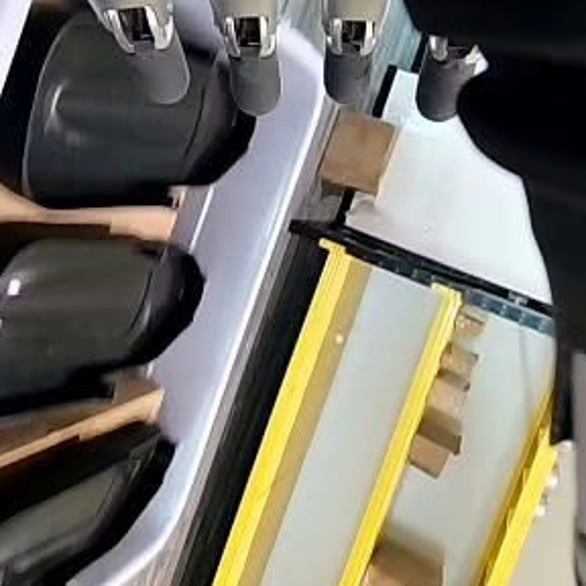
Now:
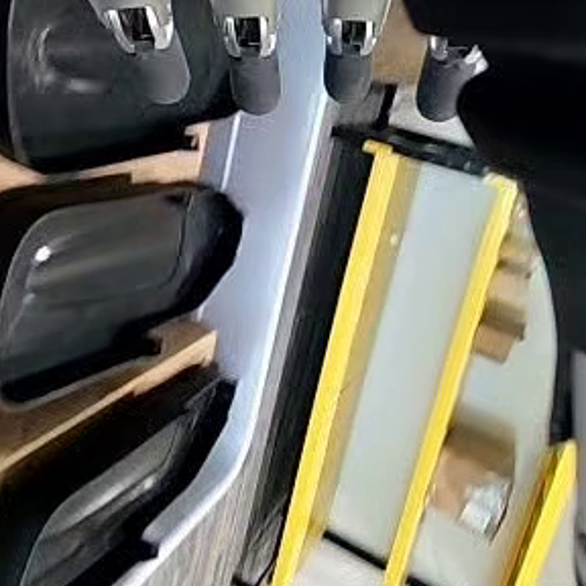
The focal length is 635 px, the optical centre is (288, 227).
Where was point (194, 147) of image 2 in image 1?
[172, 206]
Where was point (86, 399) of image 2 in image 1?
[34, 433]
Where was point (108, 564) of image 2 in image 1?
out of view
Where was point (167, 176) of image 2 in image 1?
[143, 231]
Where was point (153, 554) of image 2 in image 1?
out of view
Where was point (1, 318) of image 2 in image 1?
out of view
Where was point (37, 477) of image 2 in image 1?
out of view
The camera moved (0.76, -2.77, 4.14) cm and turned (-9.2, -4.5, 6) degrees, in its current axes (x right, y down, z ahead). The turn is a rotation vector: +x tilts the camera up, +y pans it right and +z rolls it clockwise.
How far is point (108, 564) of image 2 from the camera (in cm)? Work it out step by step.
In image 1: out of view, so can't triangulate
Estimated depth ≈ 43.4 cm
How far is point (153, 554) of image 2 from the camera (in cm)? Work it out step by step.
In image 1: out of view, so can't triangulate
Estimated depth ≈ 46.1 cm
